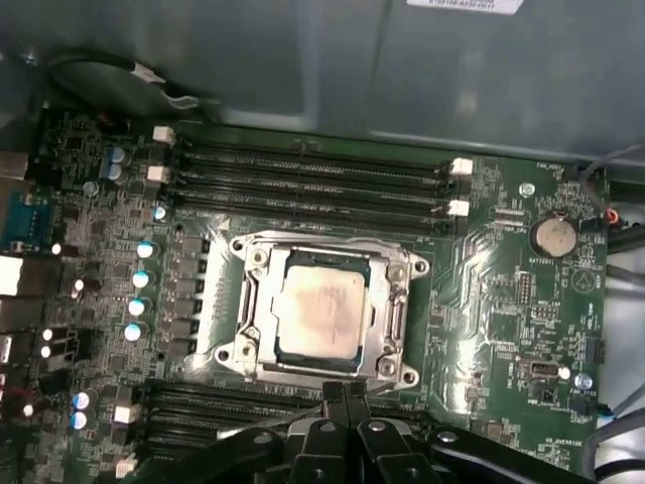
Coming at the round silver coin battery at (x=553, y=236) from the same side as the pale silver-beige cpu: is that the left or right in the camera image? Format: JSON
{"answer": "left"}
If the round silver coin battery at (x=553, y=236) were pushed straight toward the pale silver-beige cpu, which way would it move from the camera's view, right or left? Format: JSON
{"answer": "left"}
